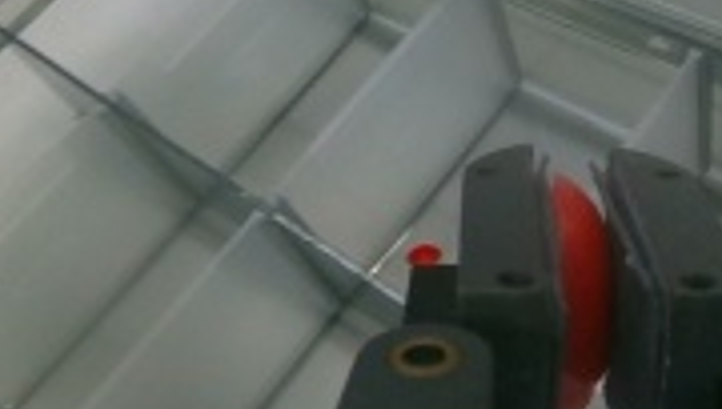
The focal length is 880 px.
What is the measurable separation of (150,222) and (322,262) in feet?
0.187

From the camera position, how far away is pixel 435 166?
190mm

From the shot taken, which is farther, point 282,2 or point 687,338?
point 282,2

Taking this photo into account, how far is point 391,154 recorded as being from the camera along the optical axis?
0.575ft

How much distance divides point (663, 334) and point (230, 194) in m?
0.118

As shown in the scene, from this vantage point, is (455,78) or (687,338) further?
(455,78)

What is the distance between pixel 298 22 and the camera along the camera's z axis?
0.689ft

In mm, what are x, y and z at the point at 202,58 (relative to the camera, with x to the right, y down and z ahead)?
(-33, -32, 195)

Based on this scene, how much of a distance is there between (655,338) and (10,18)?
7.12 inches

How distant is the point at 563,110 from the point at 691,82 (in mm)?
50

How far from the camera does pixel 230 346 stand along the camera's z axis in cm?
16.7

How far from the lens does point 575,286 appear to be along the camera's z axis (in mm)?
88

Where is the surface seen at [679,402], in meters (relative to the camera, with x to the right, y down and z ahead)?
(0.028, 0.017, 0.073)

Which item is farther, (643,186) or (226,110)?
(226,110)

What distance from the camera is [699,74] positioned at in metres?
0.144

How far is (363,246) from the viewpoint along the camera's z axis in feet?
0.598

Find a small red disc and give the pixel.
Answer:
(571,282)

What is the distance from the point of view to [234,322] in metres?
0.164
